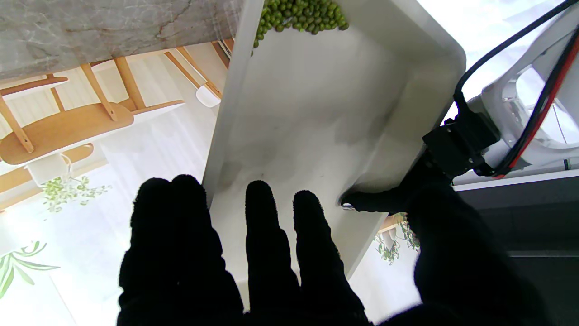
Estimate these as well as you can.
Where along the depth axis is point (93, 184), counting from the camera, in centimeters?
It's roughly 37cm from the lens.
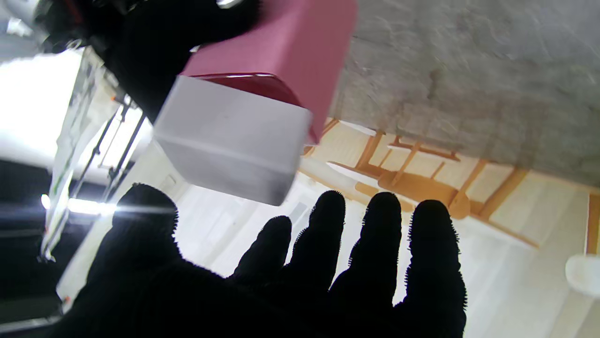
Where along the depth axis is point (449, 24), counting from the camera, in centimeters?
It's roughly 22cm from the lens.
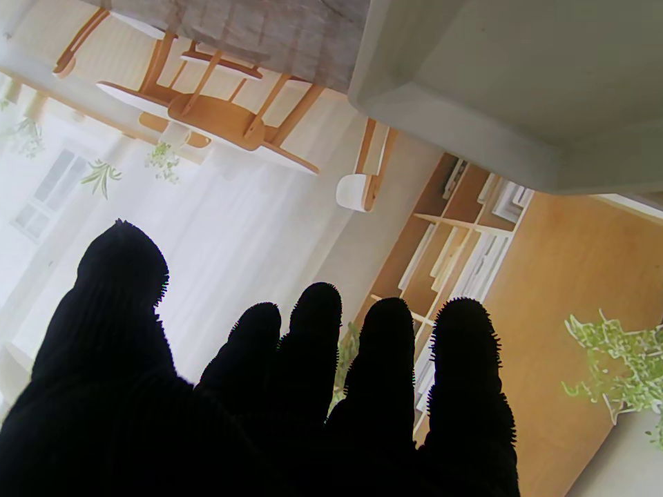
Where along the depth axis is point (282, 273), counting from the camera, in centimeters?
It's roughly 47cm from the lens.
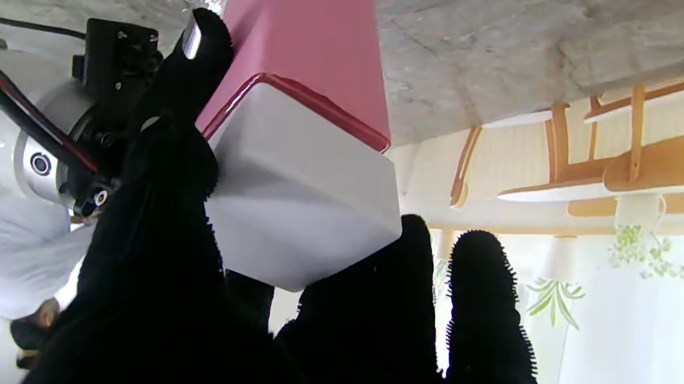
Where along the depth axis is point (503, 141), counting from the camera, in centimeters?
It's roughly 64cm from the lens.
